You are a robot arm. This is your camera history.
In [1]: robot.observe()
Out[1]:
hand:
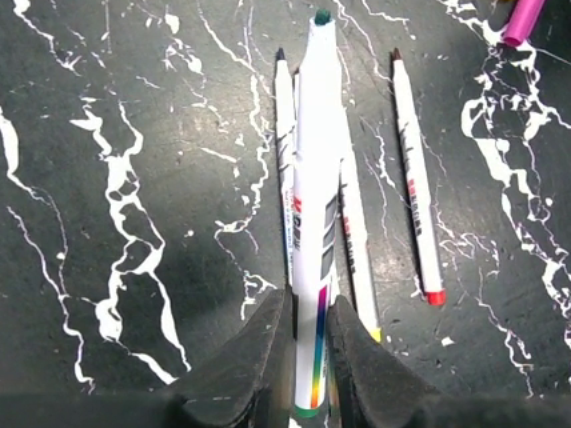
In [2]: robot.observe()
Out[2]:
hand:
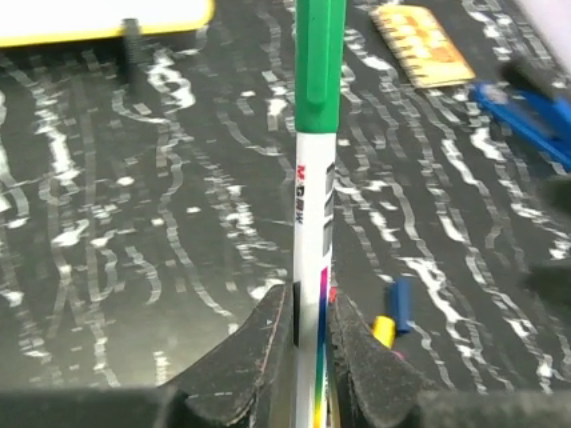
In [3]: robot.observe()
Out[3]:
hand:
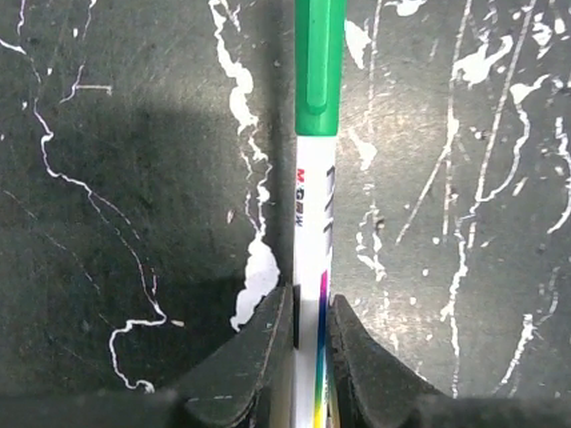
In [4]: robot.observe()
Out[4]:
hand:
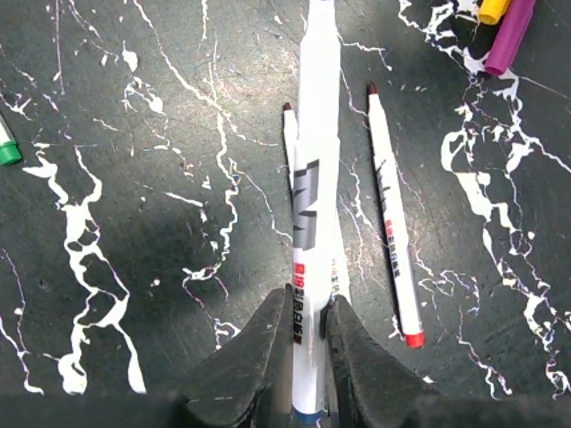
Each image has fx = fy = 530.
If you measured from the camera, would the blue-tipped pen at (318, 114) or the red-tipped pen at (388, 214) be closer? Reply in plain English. The blue-tipped pen.
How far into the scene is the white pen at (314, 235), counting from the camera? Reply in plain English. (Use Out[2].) Roughly 13.5 centimetres.
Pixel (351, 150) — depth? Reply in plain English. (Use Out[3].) About 16.5 centimetres.
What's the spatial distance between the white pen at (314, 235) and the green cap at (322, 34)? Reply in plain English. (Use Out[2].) About 4.9 centimetres, straight-line.
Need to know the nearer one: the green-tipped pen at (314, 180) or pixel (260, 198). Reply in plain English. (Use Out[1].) The green-tipped pen at (314, 180) is the nearer one.
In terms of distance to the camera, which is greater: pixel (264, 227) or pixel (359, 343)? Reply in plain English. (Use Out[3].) Pixel (264, 227) is deeper.
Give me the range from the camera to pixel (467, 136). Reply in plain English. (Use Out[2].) 52.5 centimetres from the camera.
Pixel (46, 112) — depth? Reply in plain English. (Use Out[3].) About 15.0 centimetres from the camera.
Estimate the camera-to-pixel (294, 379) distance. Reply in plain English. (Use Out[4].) Estimated at 15.2 centimetres.
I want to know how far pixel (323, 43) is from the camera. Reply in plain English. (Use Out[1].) Approximately 9.3 centimetres.
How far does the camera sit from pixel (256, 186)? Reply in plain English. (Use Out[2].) Maybe 39.8 centimetres.
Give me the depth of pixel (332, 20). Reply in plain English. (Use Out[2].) That's 12.0 centimetres.
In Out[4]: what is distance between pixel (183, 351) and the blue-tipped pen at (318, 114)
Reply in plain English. roughly 17.8 centimetres
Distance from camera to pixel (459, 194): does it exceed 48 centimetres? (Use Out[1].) no
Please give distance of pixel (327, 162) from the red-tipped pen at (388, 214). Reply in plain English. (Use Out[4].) I'd say 15.0 centimetres.
